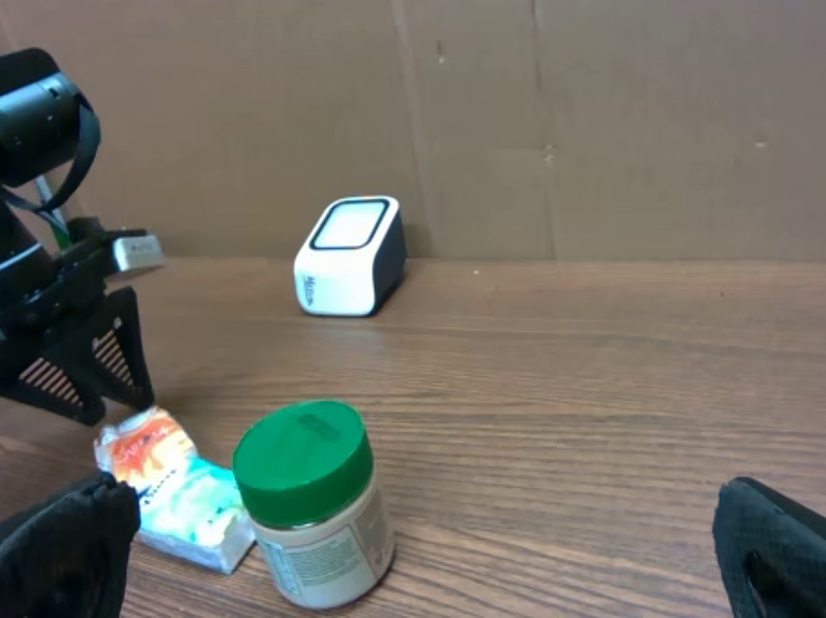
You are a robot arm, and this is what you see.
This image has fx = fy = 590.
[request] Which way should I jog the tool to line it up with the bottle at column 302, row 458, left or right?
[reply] Left
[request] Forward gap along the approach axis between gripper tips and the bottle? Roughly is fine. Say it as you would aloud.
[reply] Fourteen centimetres
